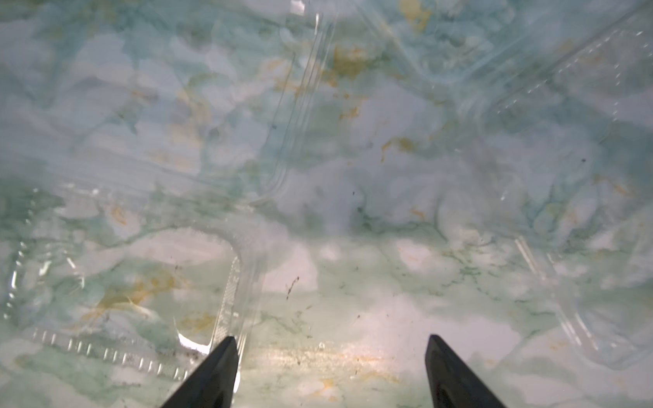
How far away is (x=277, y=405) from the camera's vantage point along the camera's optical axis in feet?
0.553

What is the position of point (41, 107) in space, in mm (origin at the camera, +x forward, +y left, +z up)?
(163, 180, 57)

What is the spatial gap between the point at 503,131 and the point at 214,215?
0.194m

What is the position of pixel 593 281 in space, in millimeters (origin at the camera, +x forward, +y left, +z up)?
(174, -177, -48)

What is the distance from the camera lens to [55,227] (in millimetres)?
164

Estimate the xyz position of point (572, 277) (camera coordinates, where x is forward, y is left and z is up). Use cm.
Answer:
(17.3, -16.3, -4.5)

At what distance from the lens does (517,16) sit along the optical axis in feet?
0.559

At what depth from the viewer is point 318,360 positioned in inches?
6.65

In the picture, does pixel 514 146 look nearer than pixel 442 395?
No

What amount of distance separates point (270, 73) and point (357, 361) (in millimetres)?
183

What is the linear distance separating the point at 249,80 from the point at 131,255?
0.424ft

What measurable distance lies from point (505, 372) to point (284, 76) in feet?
0.758

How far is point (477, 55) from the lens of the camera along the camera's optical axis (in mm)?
170

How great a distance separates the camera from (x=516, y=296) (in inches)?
6.77

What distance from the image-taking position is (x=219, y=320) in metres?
0.167

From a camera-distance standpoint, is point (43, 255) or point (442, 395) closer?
point (442, 395)

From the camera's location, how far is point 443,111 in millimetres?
170

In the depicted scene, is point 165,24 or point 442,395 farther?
point 165,24

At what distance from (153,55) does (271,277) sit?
0.152 m

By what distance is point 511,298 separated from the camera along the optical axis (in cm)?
17.2

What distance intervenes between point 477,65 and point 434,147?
0.189ft
